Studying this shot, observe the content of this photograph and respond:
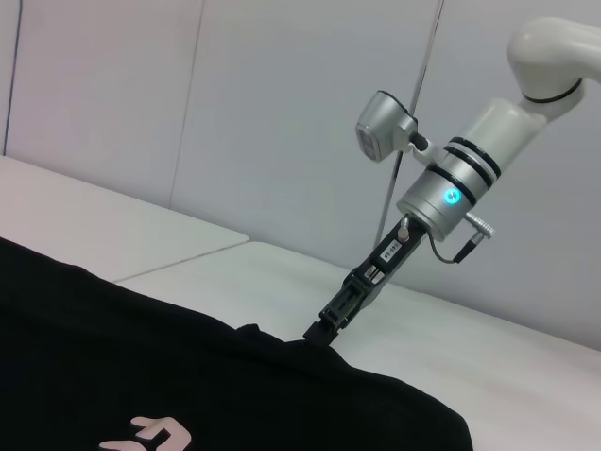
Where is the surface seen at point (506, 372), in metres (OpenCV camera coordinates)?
(0.223, 0.161, 0.634)

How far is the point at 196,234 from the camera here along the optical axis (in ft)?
2.961

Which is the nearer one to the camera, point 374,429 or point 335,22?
point 374,429

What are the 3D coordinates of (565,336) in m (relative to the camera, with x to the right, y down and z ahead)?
(0.373, 0.156, 0.822)

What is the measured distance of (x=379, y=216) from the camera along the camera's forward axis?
893 mm

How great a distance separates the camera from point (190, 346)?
507 millimetres

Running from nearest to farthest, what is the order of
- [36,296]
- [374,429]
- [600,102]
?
[374,429]
[36,296]
[600,102]

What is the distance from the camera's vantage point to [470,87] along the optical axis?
82.7 cm

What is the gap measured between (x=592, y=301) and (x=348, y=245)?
1.158 feet

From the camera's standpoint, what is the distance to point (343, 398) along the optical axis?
0.477 metres

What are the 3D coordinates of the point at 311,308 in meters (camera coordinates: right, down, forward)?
(0.013, 0.101, 0.694)

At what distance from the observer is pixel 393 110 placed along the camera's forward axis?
55.0cm

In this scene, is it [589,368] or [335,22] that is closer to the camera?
[589,368]

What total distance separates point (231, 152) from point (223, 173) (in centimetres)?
3.9

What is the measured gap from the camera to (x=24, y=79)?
1.084m

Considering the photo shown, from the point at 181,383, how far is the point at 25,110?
0.843 meters

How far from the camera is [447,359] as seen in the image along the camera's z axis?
0.635 meters

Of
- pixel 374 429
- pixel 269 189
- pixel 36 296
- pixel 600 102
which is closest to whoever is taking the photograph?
pixel 374 429

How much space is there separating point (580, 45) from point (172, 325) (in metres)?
0.433

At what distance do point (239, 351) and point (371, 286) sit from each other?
13.6 centimetres

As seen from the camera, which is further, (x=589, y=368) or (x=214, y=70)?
(x=214, y=70)

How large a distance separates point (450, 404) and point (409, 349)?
4.50 inches

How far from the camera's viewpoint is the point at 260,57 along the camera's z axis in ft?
3.043
